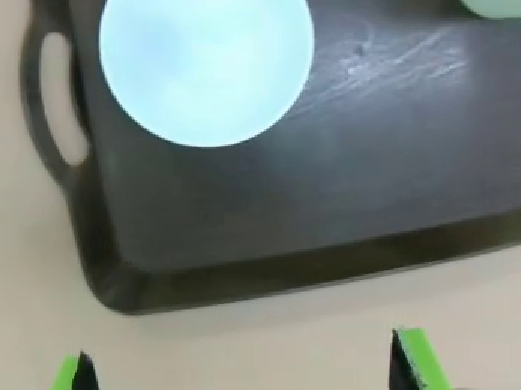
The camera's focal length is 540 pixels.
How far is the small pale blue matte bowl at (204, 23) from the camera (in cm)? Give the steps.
Physical size ~ 12.6 cm
Edges: (99, 41), (313, 41)
Size in the image = 313 - 99 = 214 px
Depth = focal length * physical size / size in the image = 540 * 12.6 / 214 = 31.8 cm
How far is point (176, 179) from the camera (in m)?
0.351
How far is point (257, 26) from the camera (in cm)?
31.3
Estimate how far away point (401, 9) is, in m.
0.354
